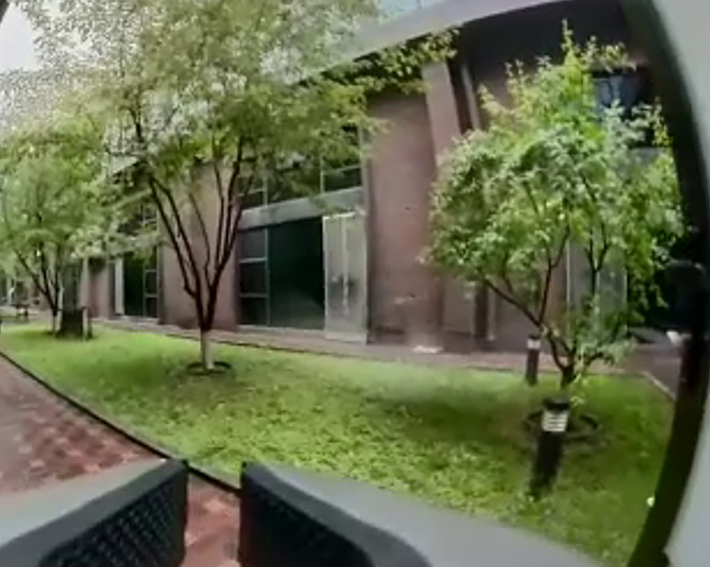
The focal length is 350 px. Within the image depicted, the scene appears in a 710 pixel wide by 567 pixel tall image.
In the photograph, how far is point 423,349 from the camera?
6.568m

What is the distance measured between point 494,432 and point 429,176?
494.5 centimetres

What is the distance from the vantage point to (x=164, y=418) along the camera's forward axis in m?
2.587

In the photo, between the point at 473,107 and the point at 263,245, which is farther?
the point at 263,245

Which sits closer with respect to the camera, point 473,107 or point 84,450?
point 84,450

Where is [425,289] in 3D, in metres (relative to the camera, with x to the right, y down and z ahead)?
(1.277, 0.101, 6.698)

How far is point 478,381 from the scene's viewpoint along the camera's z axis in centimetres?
432.0

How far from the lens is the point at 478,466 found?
7.138ft

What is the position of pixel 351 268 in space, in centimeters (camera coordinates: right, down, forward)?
(-6.3, -30.3, 729.4)

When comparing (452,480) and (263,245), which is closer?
(452,480)

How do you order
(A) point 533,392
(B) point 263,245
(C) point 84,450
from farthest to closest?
(B) point 263,245
(A) point 533,392
(C) point 84,450

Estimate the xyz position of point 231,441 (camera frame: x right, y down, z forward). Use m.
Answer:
(-0.844, 1.184, 2.330)

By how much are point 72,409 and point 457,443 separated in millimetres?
3438

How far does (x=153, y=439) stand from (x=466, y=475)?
2.182 meters

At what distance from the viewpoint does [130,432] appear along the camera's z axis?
2.223m

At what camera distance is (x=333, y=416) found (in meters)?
3.026

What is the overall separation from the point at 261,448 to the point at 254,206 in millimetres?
6977

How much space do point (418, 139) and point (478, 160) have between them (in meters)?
4.166

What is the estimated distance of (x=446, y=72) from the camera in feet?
20.227

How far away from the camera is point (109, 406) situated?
2.644m

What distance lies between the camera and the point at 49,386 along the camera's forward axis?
9.652 feet

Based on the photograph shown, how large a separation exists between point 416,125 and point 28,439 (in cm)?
745.6

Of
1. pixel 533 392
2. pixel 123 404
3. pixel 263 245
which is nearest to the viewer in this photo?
pixel 123 404
